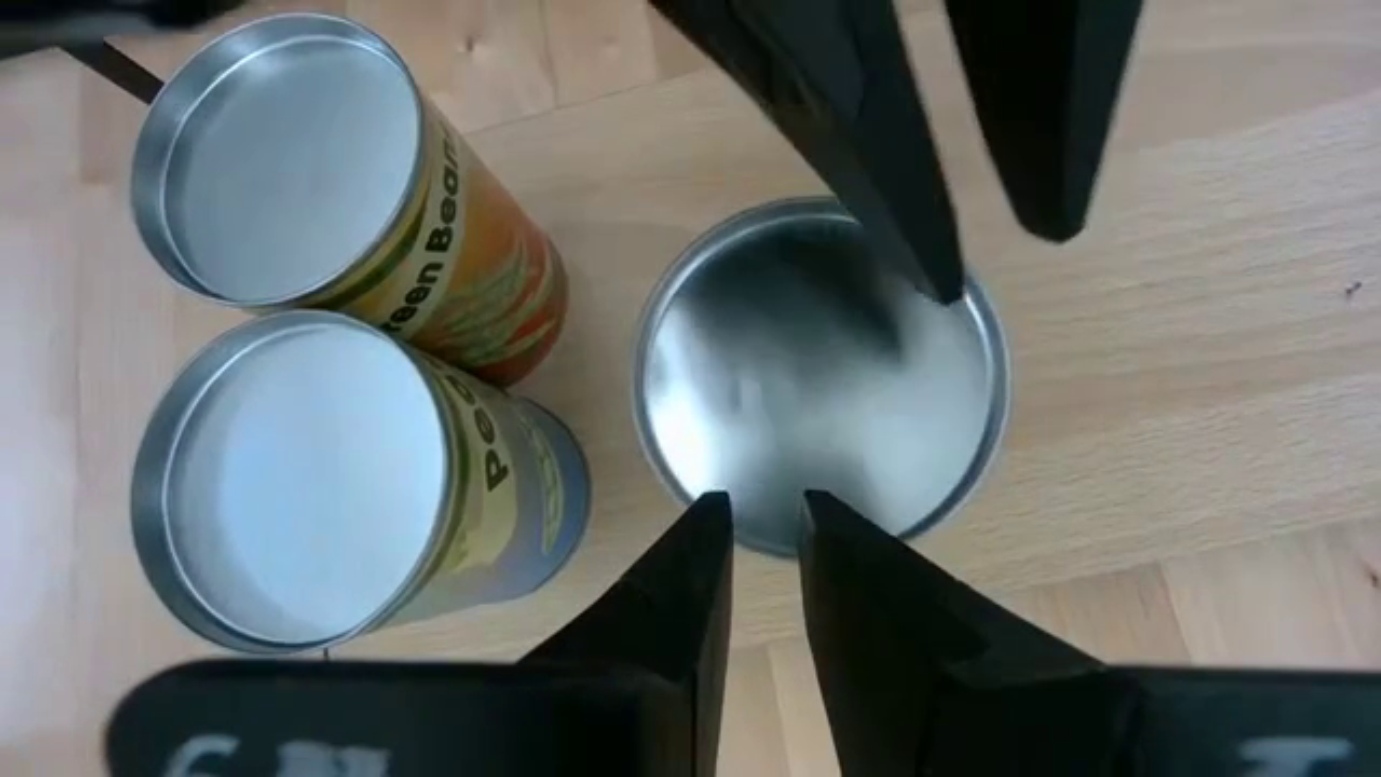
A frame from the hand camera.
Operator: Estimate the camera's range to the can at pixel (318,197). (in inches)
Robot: Roughly 5.9 inches from the viewpoint.
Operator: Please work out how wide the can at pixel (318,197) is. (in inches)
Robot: That'd be about 2.2 inches.
